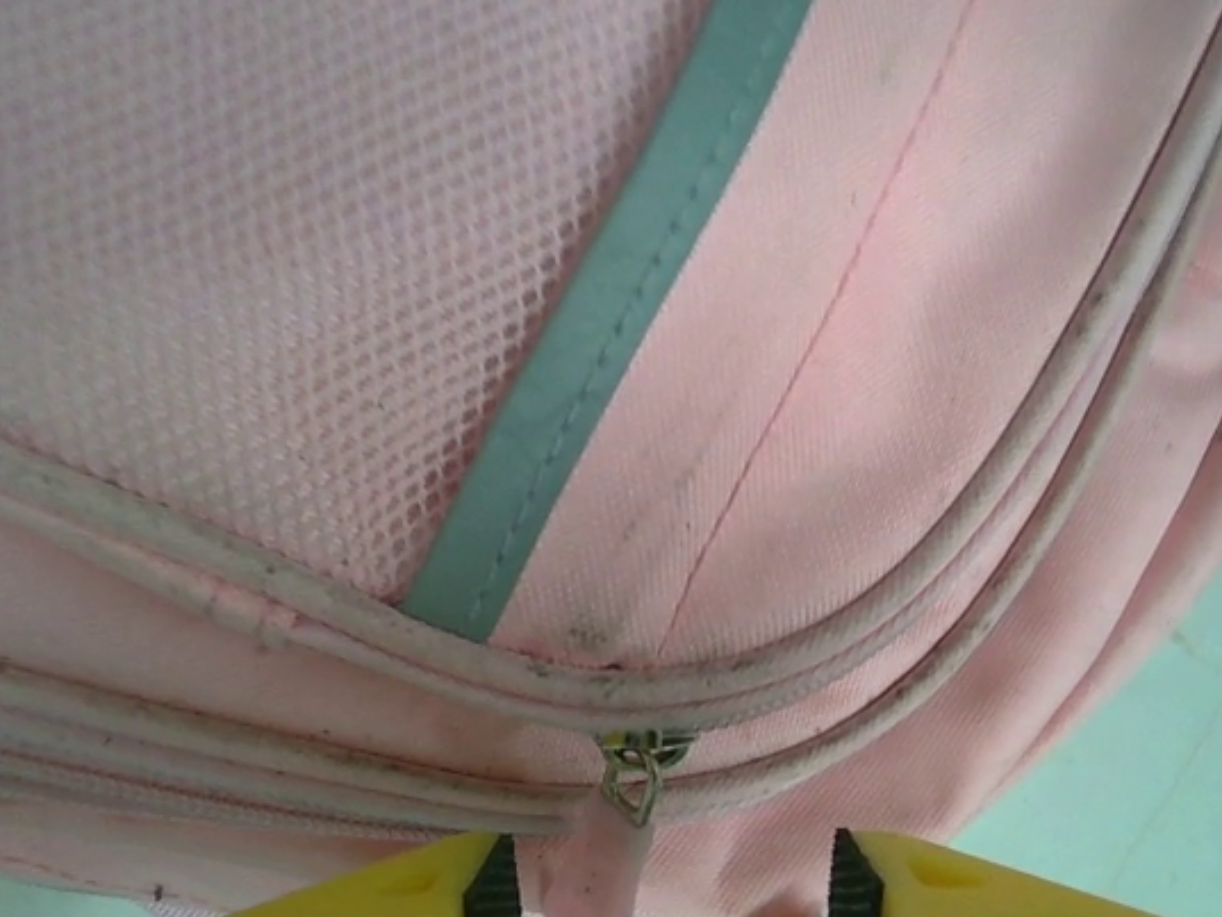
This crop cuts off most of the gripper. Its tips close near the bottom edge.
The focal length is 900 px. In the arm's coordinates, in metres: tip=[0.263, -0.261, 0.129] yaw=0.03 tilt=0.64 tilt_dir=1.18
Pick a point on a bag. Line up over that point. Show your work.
Bag: at (597, 431)
Spot straight below the gripper: (624, 837)
Error right in the image ~ -0.008 m
Error up in the image ~ 0.047 m
Image right, in the arm's axes = (cos(yaw), sin(yaw)) = (cos(0.03), sin(0.03)) = (1.000, 0.030)
Image up, in the arm's axes = (-sin(yaw), cos(yaw)) = (-0.030, 1.000)
Move = error right * image right + error up * image up = -0.008 * (1.000, 0.030) + 0.047 * (-0.030, 1.000) = (-0.009, 0.047) m
Target = tip + move = (0.263, -0.261) + (-0.009, 0.047) = (0.254, -0.214) m
Length of the move = sqrt((-0.009)**2 + 0.047**2) = 0.048 m
Already lined up (within 0.02 m)? 0.048 >= 0.02, so no
